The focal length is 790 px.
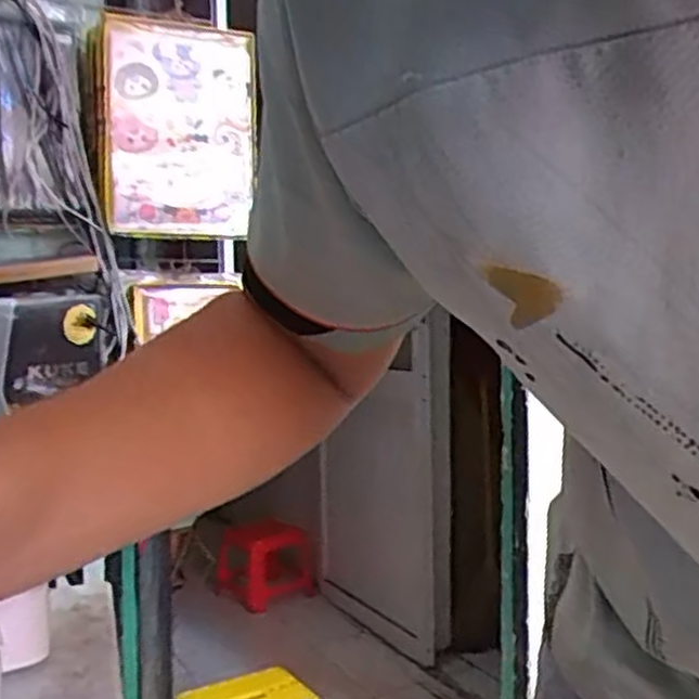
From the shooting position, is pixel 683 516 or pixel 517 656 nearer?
pixel 683 516

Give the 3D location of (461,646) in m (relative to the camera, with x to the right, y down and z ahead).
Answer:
(0.325, 0.863, 2.290)

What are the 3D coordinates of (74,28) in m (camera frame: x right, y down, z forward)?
(-0.343, -0.400, 0.982)

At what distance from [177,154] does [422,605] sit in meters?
1.707

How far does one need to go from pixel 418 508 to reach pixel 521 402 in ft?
3.060

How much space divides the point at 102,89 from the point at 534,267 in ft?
3.002

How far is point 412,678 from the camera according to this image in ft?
7.291

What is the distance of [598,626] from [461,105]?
0.995 feet

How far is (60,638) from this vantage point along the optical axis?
16.27 inches

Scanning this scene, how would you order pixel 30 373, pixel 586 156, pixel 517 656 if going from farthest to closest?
pixel 517 656
pixel 30 373
pixel 586 156

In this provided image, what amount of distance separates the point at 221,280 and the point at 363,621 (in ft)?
5.107

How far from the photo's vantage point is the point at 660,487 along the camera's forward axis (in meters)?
0.253

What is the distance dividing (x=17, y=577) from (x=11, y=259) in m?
0.808

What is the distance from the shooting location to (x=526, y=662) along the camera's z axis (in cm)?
149.5

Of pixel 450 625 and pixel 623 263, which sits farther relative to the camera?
pixel 450 625

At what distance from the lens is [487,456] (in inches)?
95.77

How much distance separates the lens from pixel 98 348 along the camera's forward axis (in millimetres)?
969

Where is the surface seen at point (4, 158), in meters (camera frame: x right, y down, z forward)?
(-0.408, -0.226, 0.934)

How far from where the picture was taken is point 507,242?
237 millimetres

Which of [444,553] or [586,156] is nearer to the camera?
[586,156]

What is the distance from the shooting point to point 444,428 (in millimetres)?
2330

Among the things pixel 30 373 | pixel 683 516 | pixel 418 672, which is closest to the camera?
pixel 683 516

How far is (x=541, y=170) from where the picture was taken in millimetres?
227
